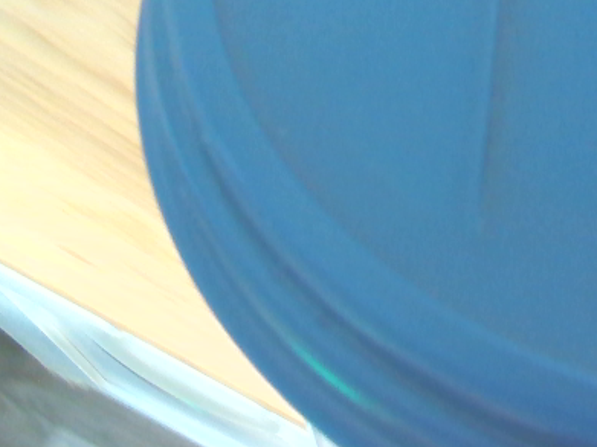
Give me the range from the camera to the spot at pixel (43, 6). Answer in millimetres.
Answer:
Roughly 452 mm.
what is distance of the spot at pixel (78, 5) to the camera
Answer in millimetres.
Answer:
Roughly 453 mm.
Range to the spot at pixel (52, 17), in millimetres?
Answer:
Roughly 451 mm.
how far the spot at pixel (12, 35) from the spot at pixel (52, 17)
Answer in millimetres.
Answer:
Roughly 20 mm.
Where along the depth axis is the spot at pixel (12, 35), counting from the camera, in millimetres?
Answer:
Roughly 448 mm.
